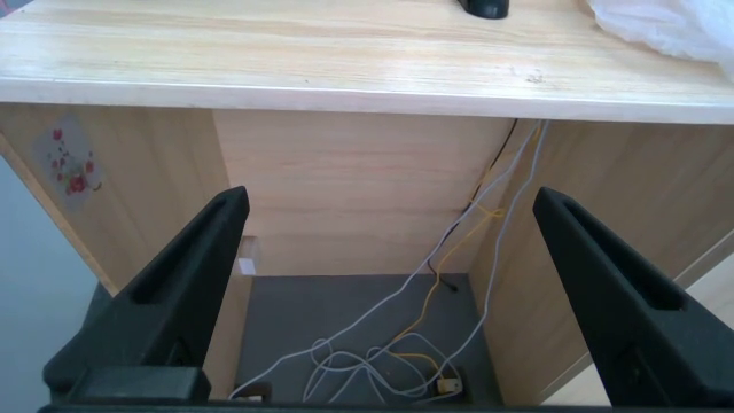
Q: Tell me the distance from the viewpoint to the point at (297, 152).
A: 86.6 centimetres or so.
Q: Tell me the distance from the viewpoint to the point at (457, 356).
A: 109.2 centimetres or so.
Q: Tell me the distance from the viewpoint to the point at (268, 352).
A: 106.4 centimetres or so.
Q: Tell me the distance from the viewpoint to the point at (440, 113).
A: 31.5 centimetres or so.
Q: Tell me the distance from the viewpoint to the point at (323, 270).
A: 122.1 centimetres or so.
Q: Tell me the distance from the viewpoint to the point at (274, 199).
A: 96.9 centimetres or so.
